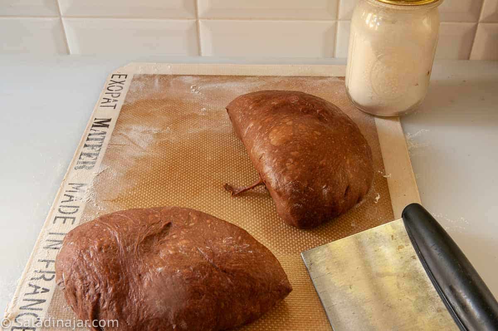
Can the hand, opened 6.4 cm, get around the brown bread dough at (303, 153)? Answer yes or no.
No

